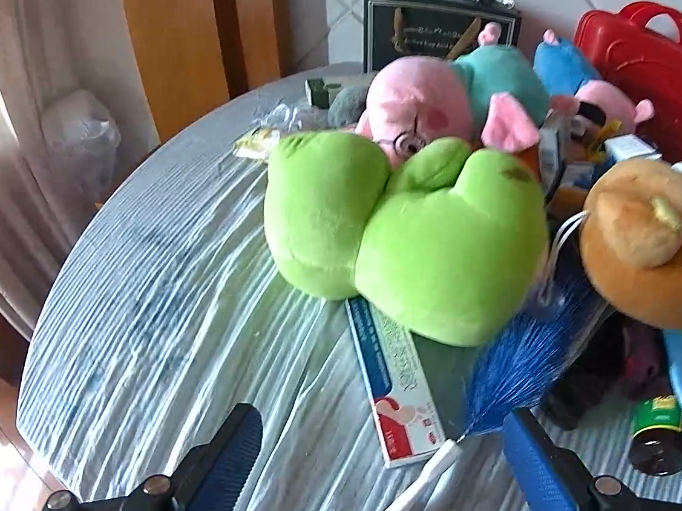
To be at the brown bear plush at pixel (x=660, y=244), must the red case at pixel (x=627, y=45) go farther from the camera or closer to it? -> Closer.
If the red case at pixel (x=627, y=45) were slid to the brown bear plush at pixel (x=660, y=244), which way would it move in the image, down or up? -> Down.
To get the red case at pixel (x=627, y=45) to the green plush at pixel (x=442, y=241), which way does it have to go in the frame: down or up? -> Down.
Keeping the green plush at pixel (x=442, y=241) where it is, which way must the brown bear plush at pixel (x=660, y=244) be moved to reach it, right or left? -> Left.
